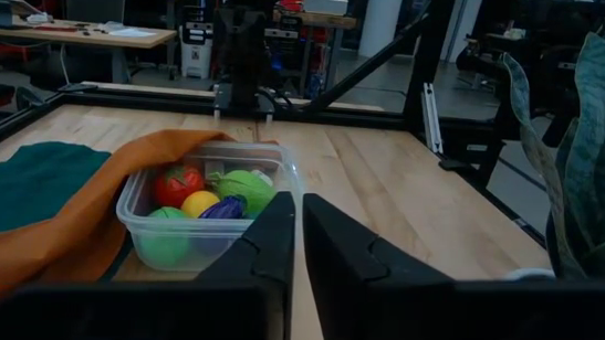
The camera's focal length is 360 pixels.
> In this image, how far are the gripper's fingertips from the purple eggplant? Answer in a sentence.
The straight-line distance between the gripper tips and the purple eggplant is 231mm.
> How far does the hand have to reach forward to get level with the red tomato? Answer in a sentence.
The approach depth from the fingertips to the red tomato is about 247mm.
> How far laterally do the gripper fingers have to travel to be aligned with the red tomato? Answer in a sentence.
The left/right gap between the gripper fingers and the red tomato measures 104mm left.
